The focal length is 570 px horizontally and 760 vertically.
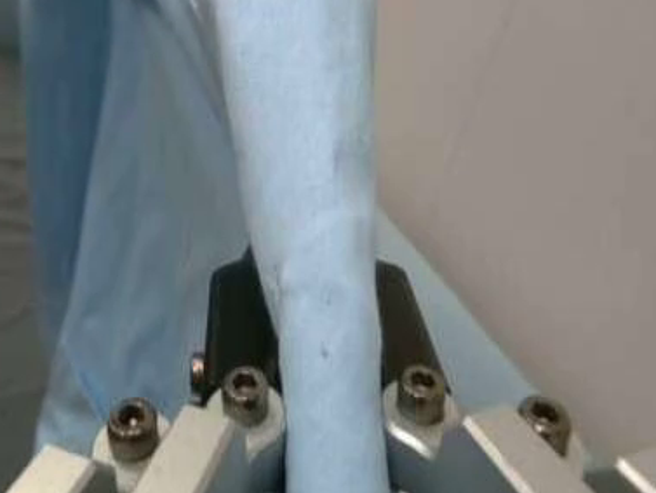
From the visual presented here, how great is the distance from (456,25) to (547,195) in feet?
0.623

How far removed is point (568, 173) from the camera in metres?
0.671

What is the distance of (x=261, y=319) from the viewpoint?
113 millimetres

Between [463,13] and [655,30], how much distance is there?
0.675 ft

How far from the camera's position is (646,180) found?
0.617 meters

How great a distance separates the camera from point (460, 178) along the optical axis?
30.09 inches

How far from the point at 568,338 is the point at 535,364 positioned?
4.6 cm

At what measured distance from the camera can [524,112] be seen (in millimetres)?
694

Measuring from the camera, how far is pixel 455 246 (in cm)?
78.2

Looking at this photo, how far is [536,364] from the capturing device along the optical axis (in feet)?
2.370

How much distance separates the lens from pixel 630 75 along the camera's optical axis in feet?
2.012

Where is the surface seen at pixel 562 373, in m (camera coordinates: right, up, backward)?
(0.270, -0.112, -0.704)

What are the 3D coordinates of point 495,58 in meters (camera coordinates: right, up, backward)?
(0.193, 0.166, -0.706)

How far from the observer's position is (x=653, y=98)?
60.2 centimetres

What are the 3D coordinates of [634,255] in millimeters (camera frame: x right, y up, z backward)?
(312, -7, -634)
